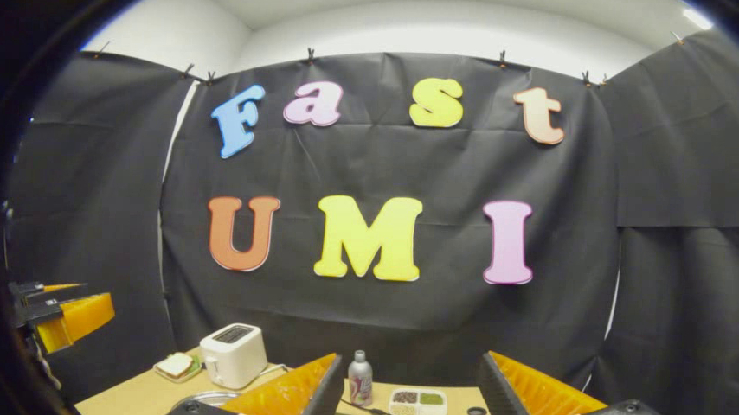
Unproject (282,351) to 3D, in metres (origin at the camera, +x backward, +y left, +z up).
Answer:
(-0.747, 0.302, -0.507)

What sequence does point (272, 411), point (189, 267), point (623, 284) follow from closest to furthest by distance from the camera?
point (272, 411) → point (623, 284) → point (189, 267)

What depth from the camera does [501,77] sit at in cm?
92.6

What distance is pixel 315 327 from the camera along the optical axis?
74.9cm

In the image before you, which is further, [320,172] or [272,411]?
[320,172]

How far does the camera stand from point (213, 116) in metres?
0.984

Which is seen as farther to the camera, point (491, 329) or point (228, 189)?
point (228, 189)

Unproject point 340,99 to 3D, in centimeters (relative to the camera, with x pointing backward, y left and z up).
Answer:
(-95.6, 11.8, 45.8)

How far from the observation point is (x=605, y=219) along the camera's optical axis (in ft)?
2.136

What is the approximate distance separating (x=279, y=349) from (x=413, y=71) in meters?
1.228

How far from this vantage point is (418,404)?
0.515m

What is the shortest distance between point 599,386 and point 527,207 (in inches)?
29.67

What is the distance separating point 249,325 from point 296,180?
21.52 inches

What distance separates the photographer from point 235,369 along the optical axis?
0.537 meters

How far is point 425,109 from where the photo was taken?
900mm

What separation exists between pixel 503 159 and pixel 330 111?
24.24 inches

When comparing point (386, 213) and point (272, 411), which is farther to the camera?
point (386, 213)

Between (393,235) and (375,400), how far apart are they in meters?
0.528

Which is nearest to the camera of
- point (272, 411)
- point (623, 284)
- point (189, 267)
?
point (272, 411)

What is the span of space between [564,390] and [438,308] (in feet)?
2.245

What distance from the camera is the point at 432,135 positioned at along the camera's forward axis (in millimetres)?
865

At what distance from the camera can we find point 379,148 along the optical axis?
87.7 centimetres

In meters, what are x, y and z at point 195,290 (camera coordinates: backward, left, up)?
(-0.824, 0.653, -0.305)
